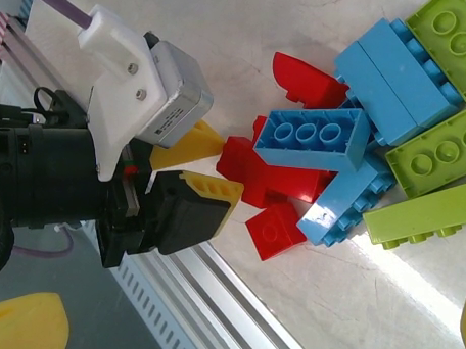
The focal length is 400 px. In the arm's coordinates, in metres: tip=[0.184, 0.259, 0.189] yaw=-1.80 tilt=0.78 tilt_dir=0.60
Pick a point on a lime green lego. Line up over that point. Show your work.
Lime green lego: at (463, 44)
Where the gripper would land: (426, 233)
Offset right in the picture ≈ 0.018 m
Offset up in the picture ≈ 0.104 m
Picture right, in the arm's axes = (cos(yaw), sin(yaw)) = (cos(-1.80), sin(-1.80)) = (-0.227, -0.974)
Picture up, in the arm's axes = (-sin(yaw), cos(yaw)) = (0.974, -0.227)
Move = offset right × picture right + offset up × picture up = 0.018 × (-0.227, -0.974) + 0.104 × (0.974, -0.227) = (0.097, -0.041) m
New position = tip + move = (0.184, 0.259) + (0.097, -0.041) = (0.281, 0.218) m
Length of the move = √(0.097² + (-0.041)²) = 0.105 m
Lined up before the move (within 0.02 m)? 0.105 ≥ 0.02, so no
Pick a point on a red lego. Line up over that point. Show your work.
Red lego: at (275, 233)
Where the gripper would land: (426, 233)
Offset right in the picture ≈ -0.106 m
Offset up in the picture ≈ -0.009 m
Picture right, in the arm's axes = (cos(yaw), sin(yaw)) = (cos(-1.80), sin(-1.80)) = (-0.227, -0.974)
Picture up, in the arm's axes = (-sin(yaw), cos(yaw)) = (0.974, -0.227)
Move = offset right × picture right + offset up × picture up = -0.106 × (-0.227, -0.974) + (-0.009) × (0.974, -0.227) = (0.015, 0.105) m
New position = tip + move = (0.184, 0.259) + (0.015, 0.105) = (0.199, 0.364) m
Length of the move = √(0.015² + 0.105²) = 0.106 m
Lined up before the move (within 0.02 m)? 0.106 ≥ 0.02, so no
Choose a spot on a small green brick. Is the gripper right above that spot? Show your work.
Small green brick: at (440, 212)
Where the gripper would land: (426, 233)
Offset right in the picture ≈ 0.007 m
Offset up in the picture ≈ 0.012 m
Picture right, in the arm's axes = (cos(yaw), sin(yaw)) = (cos(-1.80), sin(-1.80)) = (-0.227, -0.974)
Picture up, in the arm's axes = (-sin(yaw), cos(yaw)) = (0.974, -0.227)
Move = offset right × picture right + offset up × picture up = 0.007 × (-0.227, -0.974) + 0.012 × (0.974, -0.227) = (0.010, -0.010) m
New position = tip + move = (0.184, 0.259) + (0.010, -0.010) = (0.194, 0.249) m
Length of the move = √(0.010² + (-0.010)²) = 0.014 m
Lined up (within 0.02 m)? 0.014 < 0.02, so yes
